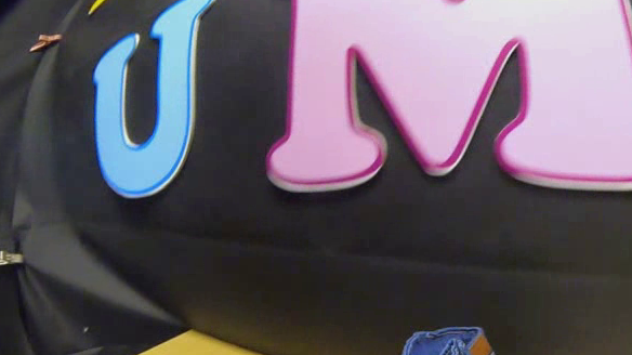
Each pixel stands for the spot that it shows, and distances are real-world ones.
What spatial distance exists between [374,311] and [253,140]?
246 mm

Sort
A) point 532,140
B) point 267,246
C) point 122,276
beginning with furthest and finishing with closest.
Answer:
point 122,276 → point 267,246 → point 532,140

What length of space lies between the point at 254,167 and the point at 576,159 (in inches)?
12.03

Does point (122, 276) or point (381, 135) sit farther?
point (122, 276)

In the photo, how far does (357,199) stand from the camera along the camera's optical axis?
321mm

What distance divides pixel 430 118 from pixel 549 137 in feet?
0.33

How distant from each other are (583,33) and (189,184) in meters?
0.45

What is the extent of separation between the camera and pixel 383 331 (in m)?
0.36

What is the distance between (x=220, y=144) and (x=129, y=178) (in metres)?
0.21

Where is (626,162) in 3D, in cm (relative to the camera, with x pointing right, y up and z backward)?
(24.2, 3.1, -20.3)

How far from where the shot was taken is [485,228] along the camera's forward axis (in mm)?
270

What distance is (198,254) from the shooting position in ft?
1.51

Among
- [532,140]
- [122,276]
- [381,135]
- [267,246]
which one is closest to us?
[532,140]

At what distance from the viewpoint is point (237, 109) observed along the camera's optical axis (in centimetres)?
36.8

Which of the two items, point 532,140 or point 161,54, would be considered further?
point 161,54

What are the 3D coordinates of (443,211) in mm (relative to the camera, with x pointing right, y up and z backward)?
(109, -32, -286)

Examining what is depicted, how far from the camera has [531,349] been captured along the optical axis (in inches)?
10.60

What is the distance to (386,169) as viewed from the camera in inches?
11.88

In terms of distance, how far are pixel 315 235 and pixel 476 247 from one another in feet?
0.53

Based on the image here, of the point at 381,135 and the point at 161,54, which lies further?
the point at 161,54

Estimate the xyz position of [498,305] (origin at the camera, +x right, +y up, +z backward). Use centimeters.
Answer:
(17.2, -13.6, -27.9)

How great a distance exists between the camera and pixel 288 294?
1.332 feet

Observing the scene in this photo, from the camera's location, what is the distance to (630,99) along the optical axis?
0.646 feet
